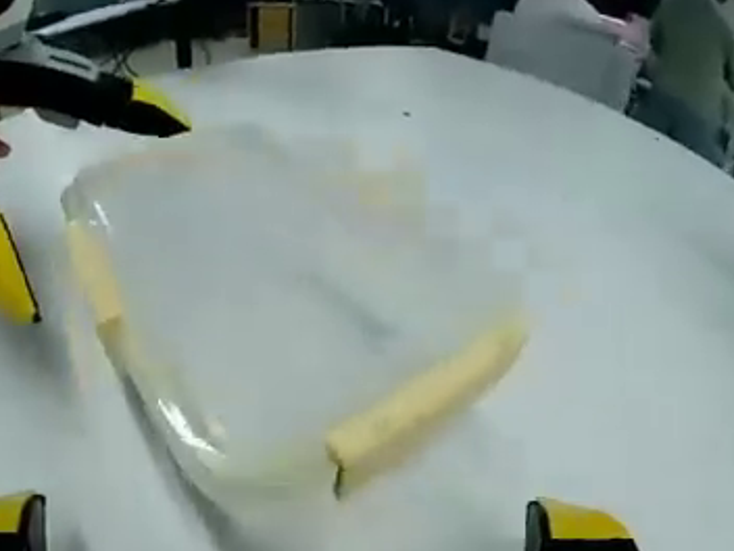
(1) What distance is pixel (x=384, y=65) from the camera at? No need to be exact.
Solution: 81 centimetres
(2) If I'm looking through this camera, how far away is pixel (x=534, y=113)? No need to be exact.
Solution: 62 centimetres
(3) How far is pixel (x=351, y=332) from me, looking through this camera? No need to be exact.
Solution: 20 centimetres
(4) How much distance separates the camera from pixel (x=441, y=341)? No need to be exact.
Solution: 21 centimetres
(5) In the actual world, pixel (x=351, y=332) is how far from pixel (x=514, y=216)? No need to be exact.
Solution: 18 centimetres
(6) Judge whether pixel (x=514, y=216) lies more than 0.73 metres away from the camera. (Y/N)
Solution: N
